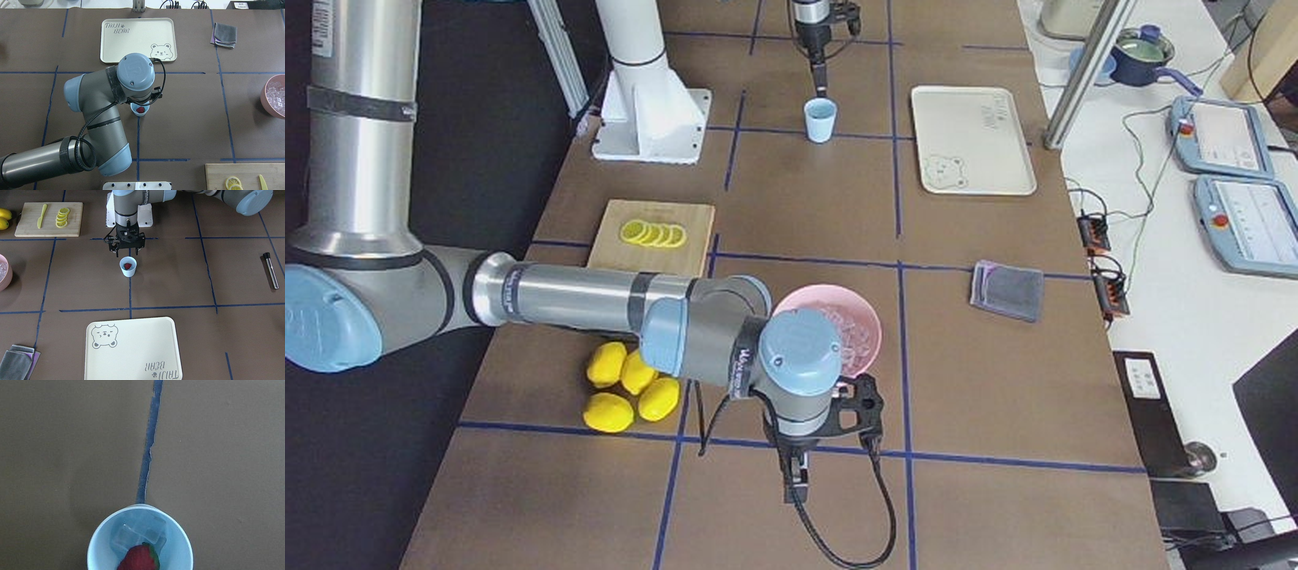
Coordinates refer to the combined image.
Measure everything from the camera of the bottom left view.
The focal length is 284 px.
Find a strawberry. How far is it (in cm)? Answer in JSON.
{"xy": [139, 562], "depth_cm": 25.8}
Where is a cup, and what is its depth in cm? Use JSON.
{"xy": [96, 553], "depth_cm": 23.4}
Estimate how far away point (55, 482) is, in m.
0.292
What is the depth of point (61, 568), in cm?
28.2
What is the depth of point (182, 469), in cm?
30.0
